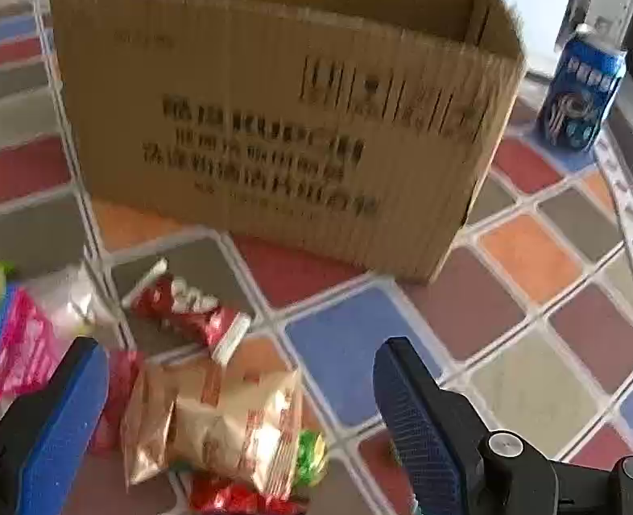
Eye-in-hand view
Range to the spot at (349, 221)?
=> about 10.5 inches
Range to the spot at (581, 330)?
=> about 11.4 inches
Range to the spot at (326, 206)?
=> about 10.4 inches
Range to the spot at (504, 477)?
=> about 3.0 inches
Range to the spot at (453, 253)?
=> about 12.6 inches
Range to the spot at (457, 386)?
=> about 10.0 inches
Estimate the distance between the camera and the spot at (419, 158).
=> about 8.9 inches
